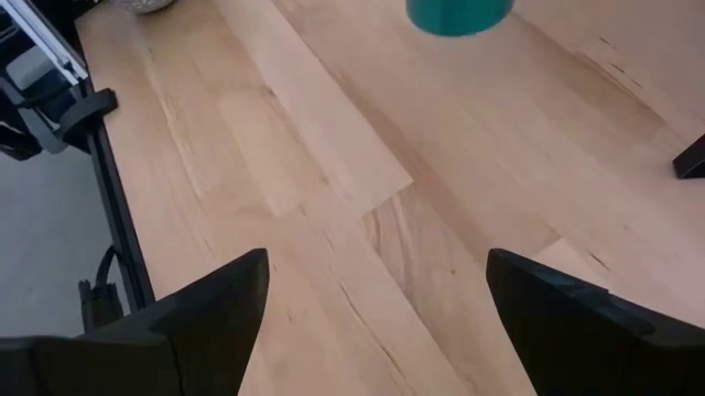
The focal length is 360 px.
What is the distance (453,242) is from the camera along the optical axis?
0.214 metres

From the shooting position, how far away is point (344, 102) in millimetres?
272

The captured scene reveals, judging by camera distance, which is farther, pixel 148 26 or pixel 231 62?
pixel 148 26

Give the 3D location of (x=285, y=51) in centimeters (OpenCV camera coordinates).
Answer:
(-5.6, -13.0, 30.9)

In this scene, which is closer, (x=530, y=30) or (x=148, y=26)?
(x=530, y=30)

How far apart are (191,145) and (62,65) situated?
0.198 m

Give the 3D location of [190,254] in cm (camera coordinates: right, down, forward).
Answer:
(-11.5, 3.9, 25.6)

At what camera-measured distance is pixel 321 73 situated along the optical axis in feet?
0.948

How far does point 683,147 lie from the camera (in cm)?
20.2

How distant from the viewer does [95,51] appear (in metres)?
0.381

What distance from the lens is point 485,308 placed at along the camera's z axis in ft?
0.643

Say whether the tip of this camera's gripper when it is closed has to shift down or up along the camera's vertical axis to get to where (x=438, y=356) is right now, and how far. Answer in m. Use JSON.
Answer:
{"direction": "down", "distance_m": 0.066}

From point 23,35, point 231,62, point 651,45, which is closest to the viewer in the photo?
point 651,45

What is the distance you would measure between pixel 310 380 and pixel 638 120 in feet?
0.817

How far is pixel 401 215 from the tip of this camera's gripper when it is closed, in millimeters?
121

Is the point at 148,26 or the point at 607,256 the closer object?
the point at 607,256

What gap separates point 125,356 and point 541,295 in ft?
0.267

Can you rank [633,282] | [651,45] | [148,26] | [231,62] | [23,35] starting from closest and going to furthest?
[633,282]
[651,45]
[231,62]
[148,26]
[23,35]

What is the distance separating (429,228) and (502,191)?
50 millimetres

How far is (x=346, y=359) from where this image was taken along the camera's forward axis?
0.204m

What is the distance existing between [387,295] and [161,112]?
257mm

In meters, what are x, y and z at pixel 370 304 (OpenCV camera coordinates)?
(0.012, 0.061, 0.212)

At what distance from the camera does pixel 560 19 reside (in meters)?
0.253

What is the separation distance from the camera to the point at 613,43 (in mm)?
237

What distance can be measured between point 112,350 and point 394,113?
23.6 cm

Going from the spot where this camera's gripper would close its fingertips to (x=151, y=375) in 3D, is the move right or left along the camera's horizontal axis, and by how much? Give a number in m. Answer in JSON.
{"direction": "left", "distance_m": 0.040}

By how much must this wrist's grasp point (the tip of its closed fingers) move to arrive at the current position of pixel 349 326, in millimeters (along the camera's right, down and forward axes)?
(-11, 55, 101)
